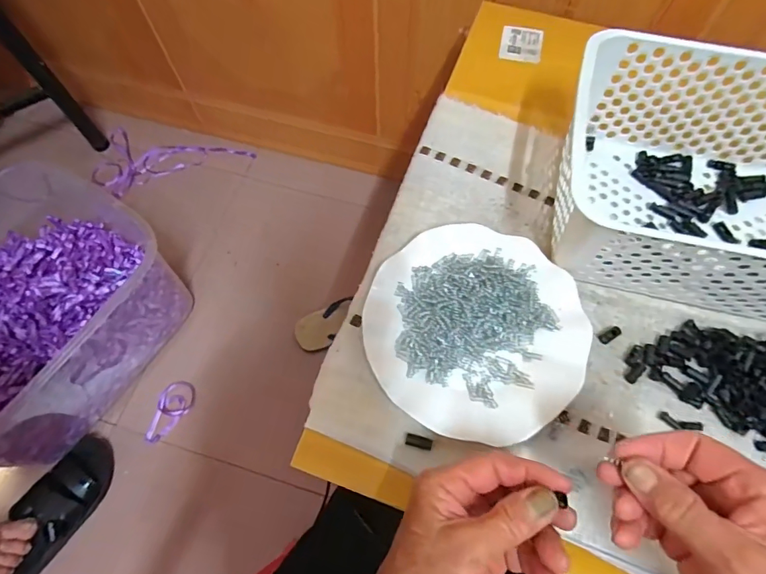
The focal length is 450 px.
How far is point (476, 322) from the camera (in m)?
0.376
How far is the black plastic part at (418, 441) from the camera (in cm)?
36.0
